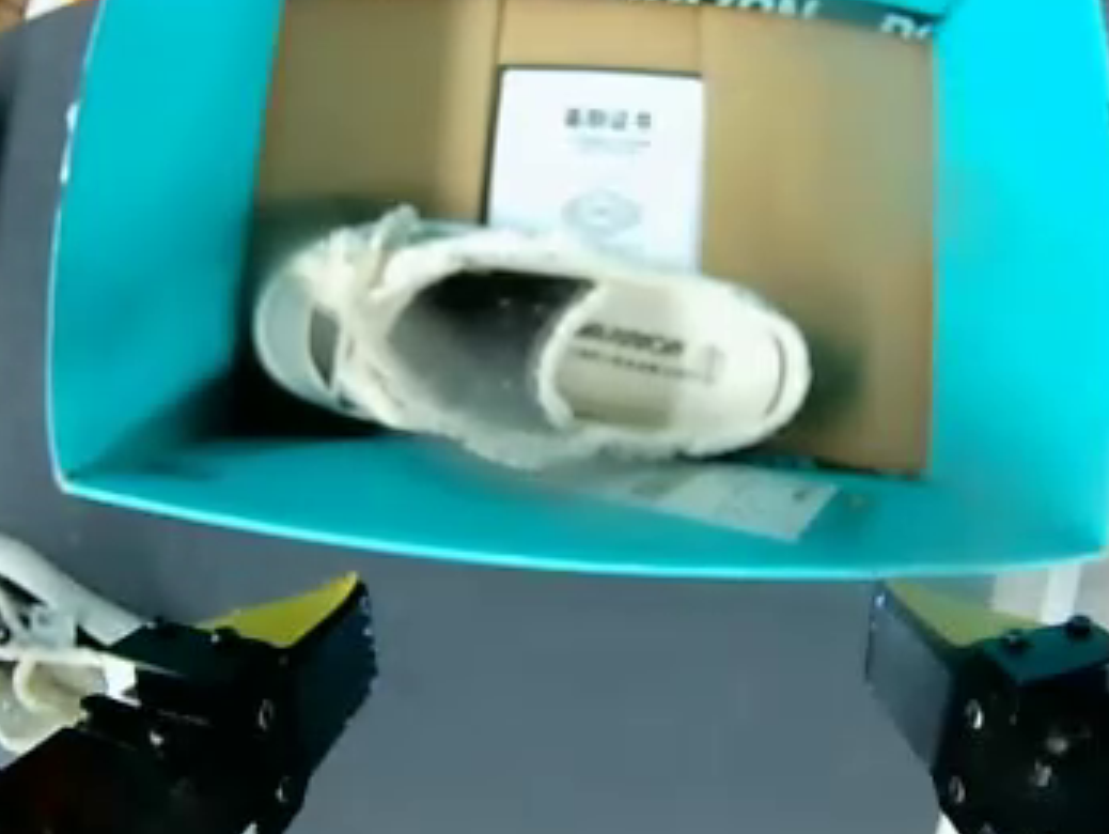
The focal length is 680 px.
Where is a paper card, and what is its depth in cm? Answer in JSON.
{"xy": [597, 158], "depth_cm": 34.5}
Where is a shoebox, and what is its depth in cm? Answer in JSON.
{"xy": [113, 78], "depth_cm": 20.3}
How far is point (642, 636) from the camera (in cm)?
34.9
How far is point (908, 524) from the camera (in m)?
0.236
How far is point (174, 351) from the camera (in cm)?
27.4
